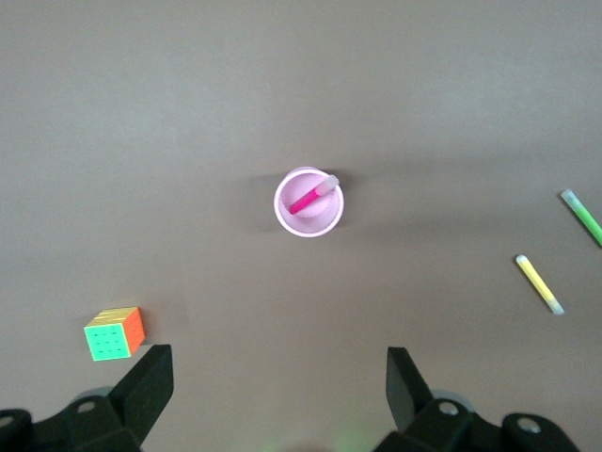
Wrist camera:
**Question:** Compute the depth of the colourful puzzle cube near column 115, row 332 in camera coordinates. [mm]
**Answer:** 561 millimeters

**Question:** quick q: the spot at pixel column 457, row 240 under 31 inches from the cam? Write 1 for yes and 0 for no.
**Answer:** 1

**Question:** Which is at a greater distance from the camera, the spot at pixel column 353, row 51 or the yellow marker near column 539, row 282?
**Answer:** The yellow marker near column 539, row 282

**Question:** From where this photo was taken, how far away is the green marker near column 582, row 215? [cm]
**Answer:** 58.1 centimeters

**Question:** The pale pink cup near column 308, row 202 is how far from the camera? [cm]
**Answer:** 51.6 centimeters

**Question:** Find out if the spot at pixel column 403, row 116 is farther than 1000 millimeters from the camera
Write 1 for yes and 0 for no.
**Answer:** 0

